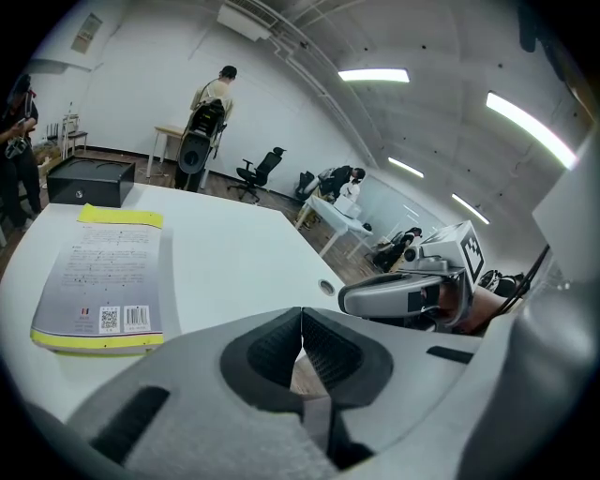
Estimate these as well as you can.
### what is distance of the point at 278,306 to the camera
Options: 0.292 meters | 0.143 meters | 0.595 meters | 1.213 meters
0.292 meters

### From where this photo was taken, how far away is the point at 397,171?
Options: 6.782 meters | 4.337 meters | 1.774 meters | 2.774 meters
4.337 meters

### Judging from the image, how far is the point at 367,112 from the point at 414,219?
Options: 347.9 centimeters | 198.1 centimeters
347.9 centimeters

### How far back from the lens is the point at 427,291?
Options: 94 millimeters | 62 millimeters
94 millimeters

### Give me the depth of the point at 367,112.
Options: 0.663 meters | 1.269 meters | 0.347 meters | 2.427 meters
2.427 meters

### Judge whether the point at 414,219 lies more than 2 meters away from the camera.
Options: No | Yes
Yes

